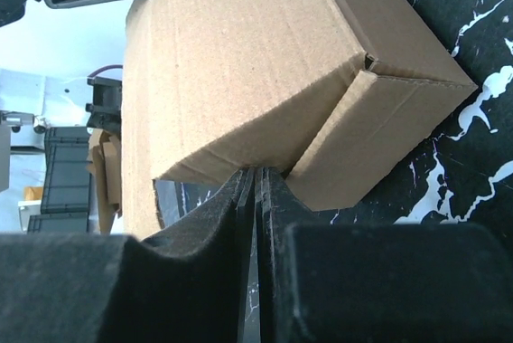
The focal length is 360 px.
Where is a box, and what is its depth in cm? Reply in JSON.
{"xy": [278, 52], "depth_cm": 12.8}
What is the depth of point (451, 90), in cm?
12.8
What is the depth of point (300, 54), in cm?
12.2
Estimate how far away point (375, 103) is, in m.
0.120
